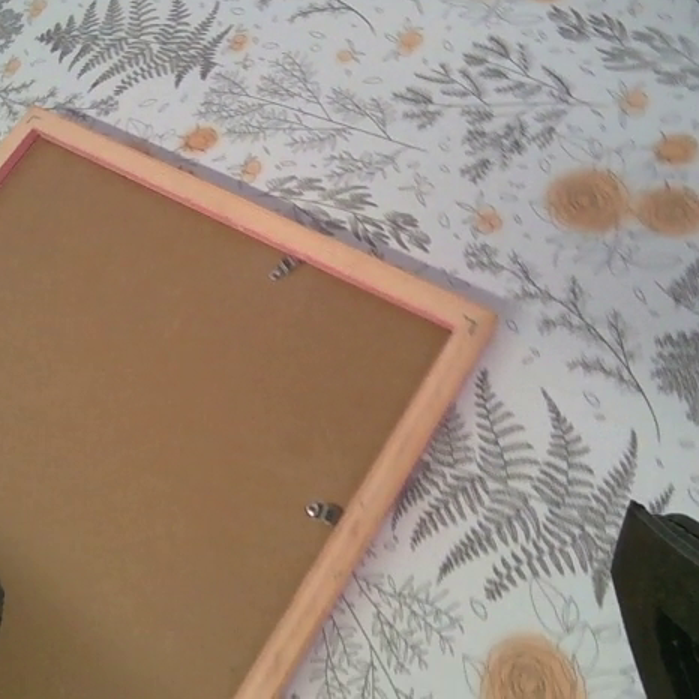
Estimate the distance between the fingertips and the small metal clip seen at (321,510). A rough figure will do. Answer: The Euclidean distance from the gripper fingertips to the small metal clip seen at (321,510) is 8 inches.
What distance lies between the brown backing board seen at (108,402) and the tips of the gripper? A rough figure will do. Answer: The straight-line distance between the gripper tips and the brown backing board seen at (108,402) is 11 inches.
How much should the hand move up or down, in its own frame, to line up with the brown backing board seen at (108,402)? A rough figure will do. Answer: The up/down offset of the brown backing board seen at (108,402) from the tool axis, in the gripper frame, is 4 inches down.
